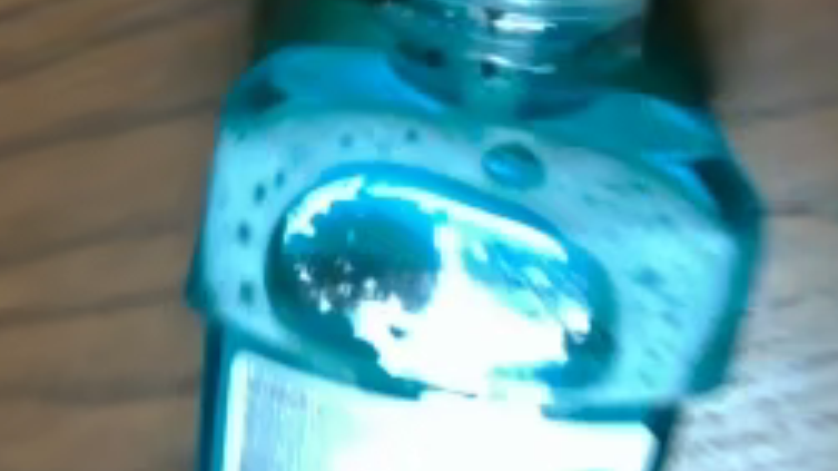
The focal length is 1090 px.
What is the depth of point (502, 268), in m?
0.125
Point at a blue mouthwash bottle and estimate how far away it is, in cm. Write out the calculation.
Location: (475, 265)
Opposite edges: (201, 242), (728, 345)
Size in the image = √((728 - 201)² + (345 - 242)²) = 537 px
Real size ≈ 6.6 cm
Distance = focal length · real size / size in the image = 1090 · 6.6 / 537 = 13.4 cm
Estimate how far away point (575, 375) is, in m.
0.131
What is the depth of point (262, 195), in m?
0.126
